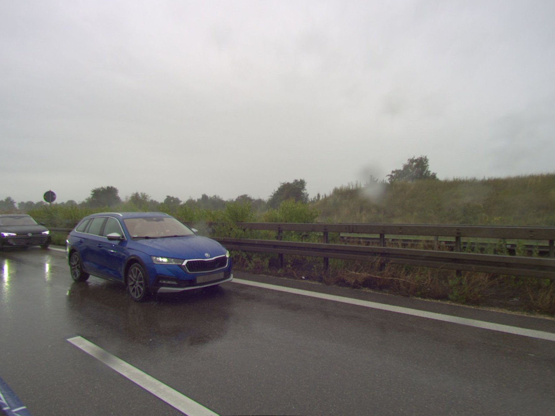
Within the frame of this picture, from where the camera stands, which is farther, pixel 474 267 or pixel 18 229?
pixel 18 229

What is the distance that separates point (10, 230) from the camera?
13.7 metres

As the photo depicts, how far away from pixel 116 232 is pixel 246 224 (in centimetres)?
368

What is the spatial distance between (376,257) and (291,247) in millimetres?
2099

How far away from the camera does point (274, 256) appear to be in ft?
30.8

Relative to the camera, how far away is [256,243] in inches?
343

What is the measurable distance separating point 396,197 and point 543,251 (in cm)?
3131

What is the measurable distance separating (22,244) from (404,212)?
29123 mm

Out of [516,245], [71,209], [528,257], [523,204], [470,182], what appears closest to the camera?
[528,257]

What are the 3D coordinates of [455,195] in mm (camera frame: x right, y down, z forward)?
(16630, -1158, 33062)

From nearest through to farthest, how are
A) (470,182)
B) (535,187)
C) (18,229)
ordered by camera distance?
(18,229) < (535,187) < (470,182)

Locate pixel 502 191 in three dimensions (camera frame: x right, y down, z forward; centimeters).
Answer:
(1965, -138, 3099)

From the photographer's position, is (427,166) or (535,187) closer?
(535,187)

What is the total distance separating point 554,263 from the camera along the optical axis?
200 inches

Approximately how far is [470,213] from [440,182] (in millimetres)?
9276

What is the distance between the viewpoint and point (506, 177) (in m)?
33.1

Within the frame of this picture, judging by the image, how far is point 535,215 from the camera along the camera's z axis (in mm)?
25746

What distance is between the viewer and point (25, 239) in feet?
45.7

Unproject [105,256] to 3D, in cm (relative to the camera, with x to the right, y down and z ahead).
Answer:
(-320, 89, 635)

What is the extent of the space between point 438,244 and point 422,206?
1029 inches

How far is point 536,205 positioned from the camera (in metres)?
27.0

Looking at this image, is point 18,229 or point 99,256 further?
point 18,229

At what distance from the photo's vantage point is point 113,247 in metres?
6.28
